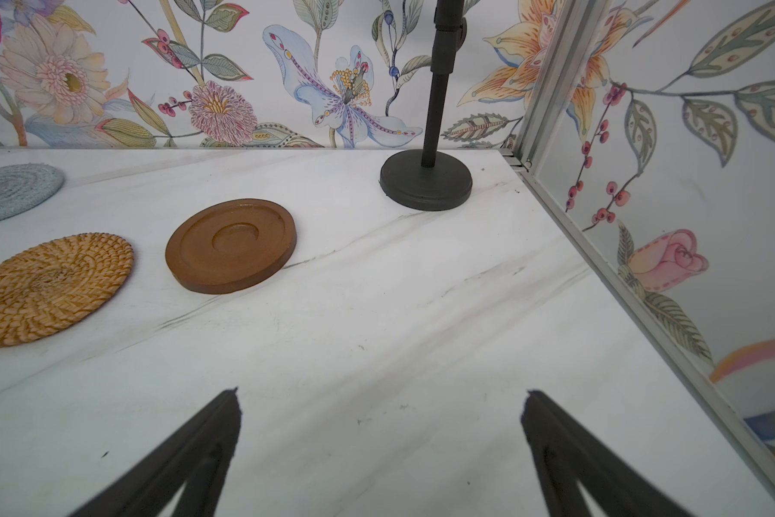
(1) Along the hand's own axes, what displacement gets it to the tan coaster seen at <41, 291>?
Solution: left 25.7 centimeters; down 3.8 centimeters; forward 11.6 centimeters
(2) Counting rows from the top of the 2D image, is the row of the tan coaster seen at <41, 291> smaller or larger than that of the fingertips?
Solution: smaller
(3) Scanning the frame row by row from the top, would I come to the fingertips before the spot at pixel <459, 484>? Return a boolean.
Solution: true
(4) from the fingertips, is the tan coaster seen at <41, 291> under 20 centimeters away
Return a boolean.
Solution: false
